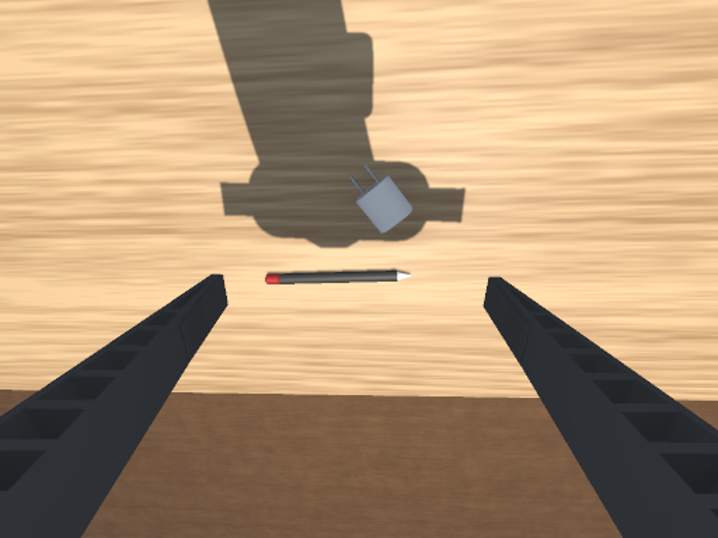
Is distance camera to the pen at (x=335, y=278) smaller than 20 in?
Yes
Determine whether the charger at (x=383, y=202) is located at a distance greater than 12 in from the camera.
No
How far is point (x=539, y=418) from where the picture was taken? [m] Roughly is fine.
1.09 m
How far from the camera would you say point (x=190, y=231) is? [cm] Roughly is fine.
27 cm
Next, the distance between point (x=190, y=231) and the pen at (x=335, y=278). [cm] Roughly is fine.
12 cm
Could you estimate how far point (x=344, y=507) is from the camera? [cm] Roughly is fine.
130 cm
